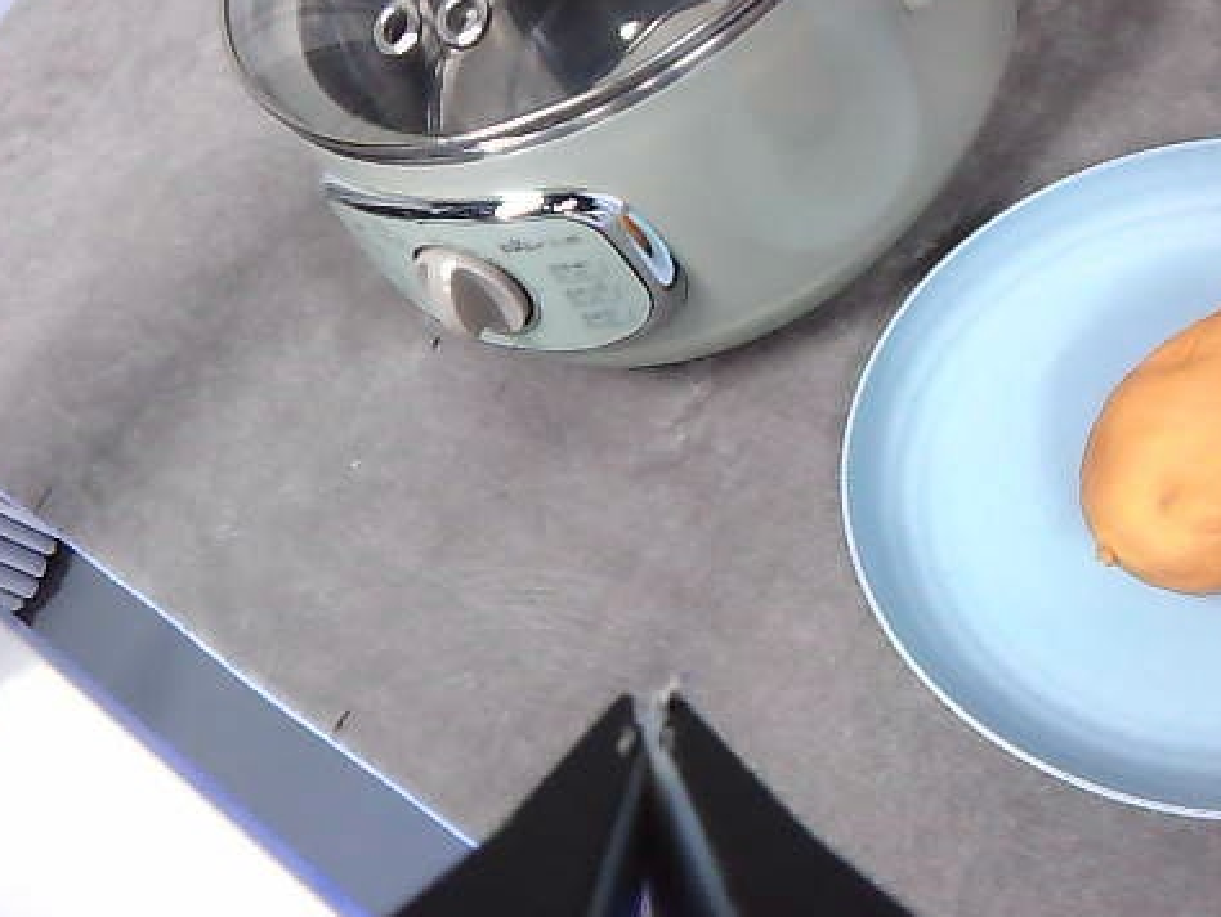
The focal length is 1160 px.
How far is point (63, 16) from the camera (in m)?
0.717
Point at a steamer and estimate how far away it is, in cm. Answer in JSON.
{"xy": [784, 173], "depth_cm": 33.2}
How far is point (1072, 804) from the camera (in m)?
0.317
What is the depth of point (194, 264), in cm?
56.5
